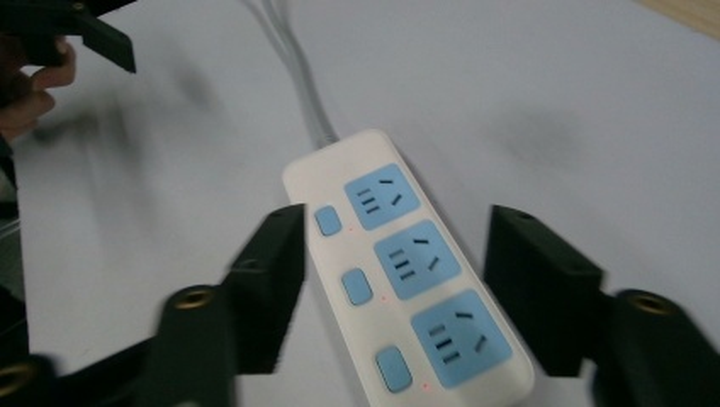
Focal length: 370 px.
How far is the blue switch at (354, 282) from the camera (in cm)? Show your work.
Physical size ~ 1.8 cm
Opposite edges: (349, 270), (363, 303)
Size in the image = sqrt((363 - 349)**2 + (303 - 270)**2) = 36 px
Distance = focal length * physical size / size in the image = 370 * 1.8 / 36 = 18.5 cm
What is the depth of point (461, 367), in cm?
15.8
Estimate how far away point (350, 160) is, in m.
0.223
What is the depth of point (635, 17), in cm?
28.5
